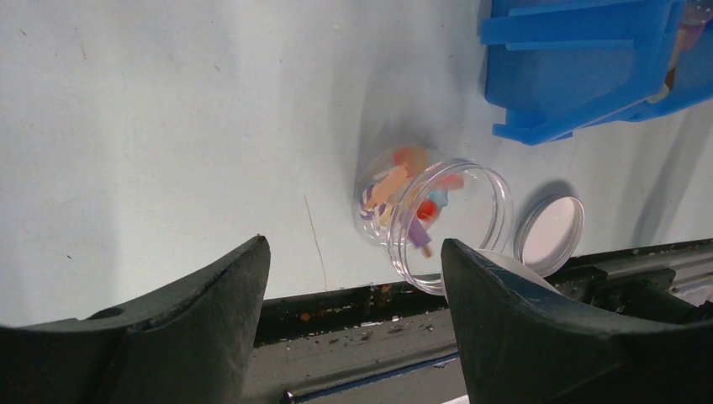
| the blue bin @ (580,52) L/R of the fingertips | right |
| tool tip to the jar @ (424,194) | 67 millimetres |
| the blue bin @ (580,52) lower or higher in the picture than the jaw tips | higher |
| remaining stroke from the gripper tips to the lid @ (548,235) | 120 millimetres |
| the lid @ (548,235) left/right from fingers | right by 191 millimetres |
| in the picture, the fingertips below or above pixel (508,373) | above |
